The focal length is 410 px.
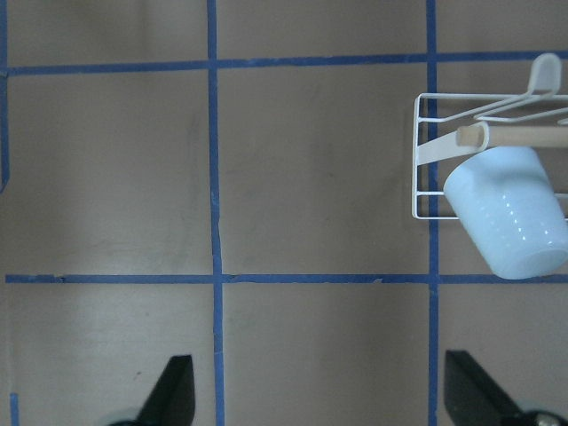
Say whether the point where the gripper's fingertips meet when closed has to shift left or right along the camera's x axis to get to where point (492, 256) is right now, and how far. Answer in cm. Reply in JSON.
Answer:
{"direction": "right", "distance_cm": 14.3}

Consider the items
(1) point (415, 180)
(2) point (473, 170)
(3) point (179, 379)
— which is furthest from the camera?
(1) point (415, 180)

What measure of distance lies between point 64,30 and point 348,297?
0.438 meters

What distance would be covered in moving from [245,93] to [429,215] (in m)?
0.240

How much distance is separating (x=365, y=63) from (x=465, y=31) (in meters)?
0.110

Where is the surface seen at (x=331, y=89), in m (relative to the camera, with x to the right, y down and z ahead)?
(0.049, -0.134, 0.447)

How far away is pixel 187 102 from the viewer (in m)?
0.458

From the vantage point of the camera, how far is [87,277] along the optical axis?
47.3cm

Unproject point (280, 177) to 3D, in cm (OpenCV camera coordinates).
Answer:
(-0.5, -4.0, 45.4)

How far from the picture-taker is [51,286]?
0.476 meters

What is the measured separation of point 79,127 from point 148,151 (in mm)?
85

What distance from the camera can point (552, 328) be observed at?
0.443 meters

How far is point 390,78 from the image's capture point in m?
0.443

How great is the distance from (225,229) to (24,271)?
24.2 centimetres

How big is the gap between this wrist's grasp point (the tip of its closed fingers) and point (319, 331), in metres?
0.309

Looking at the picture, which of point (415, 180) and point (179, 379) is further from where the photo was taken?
point (415, 180)

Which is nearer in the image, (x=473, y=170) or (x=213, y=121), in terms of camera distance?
(x=473, y=170)

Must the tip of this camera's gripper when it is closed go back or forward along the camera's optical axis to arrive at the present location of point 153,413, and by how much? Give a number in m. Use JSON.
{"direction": "back", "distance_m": 0.050}

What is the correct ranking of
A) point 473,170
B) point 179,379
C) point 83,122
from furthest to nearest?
point 83,122
point 473,170
point 179,379

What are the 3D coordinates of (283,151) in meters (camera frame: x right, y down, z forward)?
(-0.003, -0.068, 0.453)

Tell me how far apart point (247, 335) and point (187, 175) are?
0.627 ft

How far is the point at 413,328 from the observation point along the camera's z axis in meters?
0.452

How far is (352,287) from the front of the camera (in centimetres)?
45.5

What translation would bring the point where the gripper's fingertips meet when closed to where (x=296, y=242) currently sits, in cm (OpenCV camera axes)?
(0.0, -2.5, 29.6)

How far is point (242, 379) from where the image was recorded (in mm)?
467

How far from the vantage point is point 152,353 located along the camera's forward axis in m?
0.472

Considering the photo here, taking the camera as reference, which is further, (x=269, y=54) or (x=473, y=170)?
(x=269, y=54)
